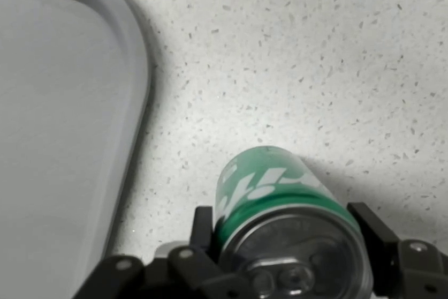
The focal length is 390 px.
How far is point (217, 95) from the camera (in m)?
0.24
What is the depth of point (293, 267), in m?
0.14
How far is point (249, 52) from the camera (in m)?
0.23
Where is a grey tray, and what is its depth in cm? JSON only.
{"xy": [6, 77], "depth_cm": 25.3}
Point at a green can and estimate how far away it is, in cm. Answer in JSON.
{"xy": [289, 240], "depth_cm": 13.5}
